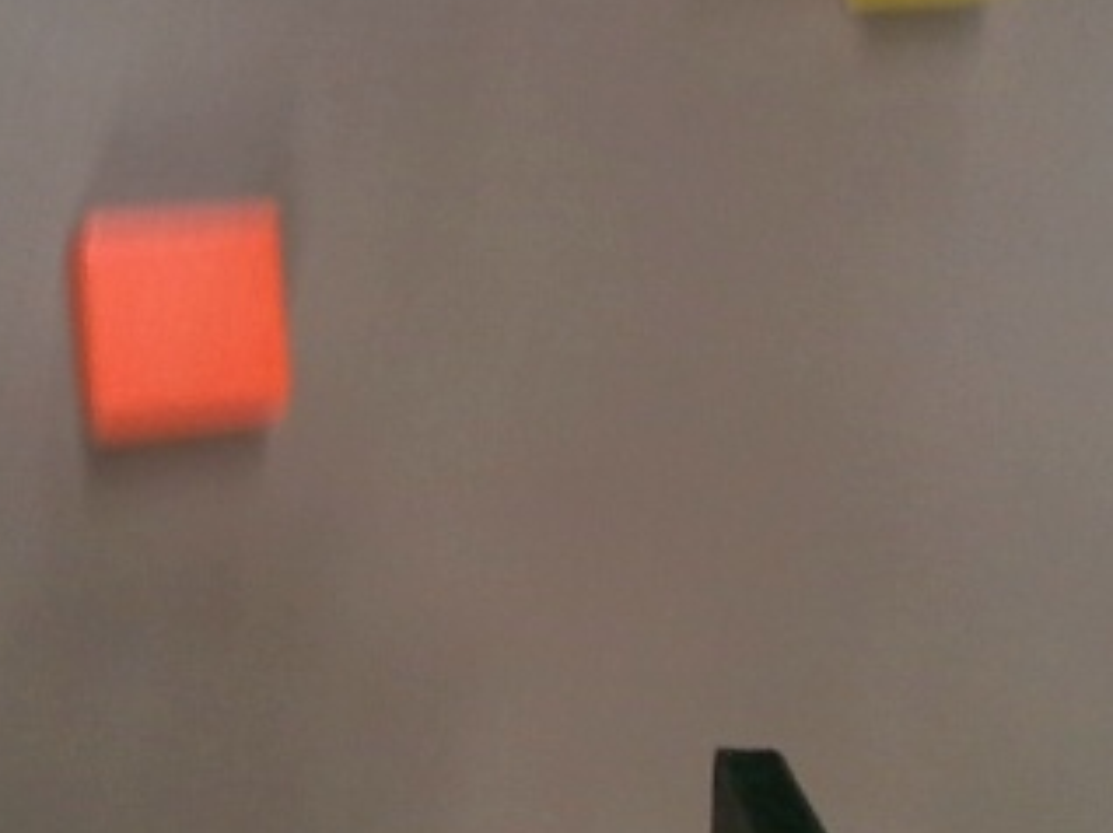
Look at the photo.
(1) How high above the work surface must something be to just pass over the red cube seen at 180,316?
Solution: 0.046 m
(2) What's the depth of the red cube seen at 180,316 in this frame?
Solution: 0.338 m
